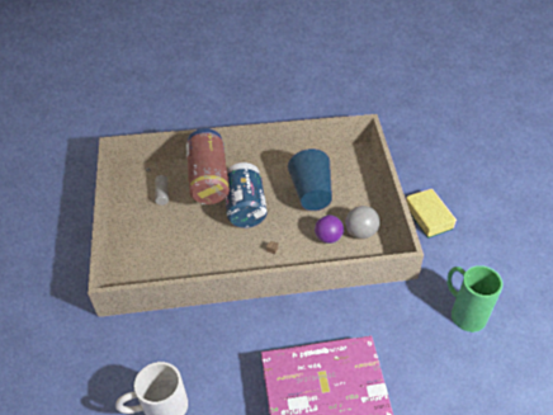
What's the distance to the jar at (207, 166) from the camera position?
1.26 meters

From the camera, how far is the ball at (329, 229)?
1.23 meters

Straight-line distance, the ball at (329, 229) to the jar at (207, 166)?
0.27 meters

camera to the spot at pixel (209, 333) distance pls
1.15 meters

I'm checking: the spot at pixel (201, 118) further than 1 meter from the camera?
yes

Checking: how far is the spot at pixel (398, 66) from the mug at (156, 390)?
1.03 meters

